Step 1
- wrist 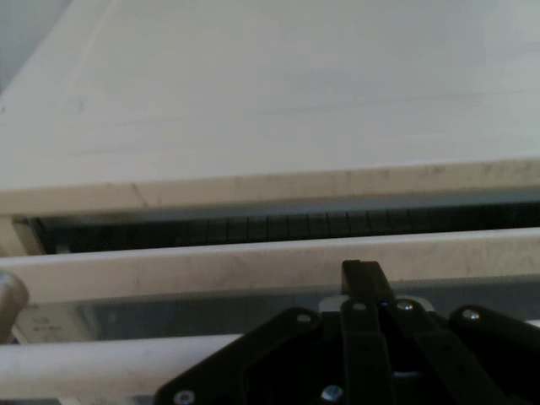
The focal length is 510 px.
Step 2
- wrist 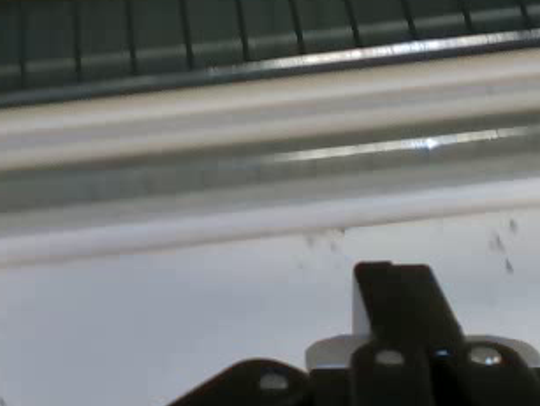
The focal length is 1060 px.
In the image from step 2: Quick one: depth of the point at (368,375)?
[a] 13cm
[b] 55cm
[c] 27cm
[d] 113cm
a
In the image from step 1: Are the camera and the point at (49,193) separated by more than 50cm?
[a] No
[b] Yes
a
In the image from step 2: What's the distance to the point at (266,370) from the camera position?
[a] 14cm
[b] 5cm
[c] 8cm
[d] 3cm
a
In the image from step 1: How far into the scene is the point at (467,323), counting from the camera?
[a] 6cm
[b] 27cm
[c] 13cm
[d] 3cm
c
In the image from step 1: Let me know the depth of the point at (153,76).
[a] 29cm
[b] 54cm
a
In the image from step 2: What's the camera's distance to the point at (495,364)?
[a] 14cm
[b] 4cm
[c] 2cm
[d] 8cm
a
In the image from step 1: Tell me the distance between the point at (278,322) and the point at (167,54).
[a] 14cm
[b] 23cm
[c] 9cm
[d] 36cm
b
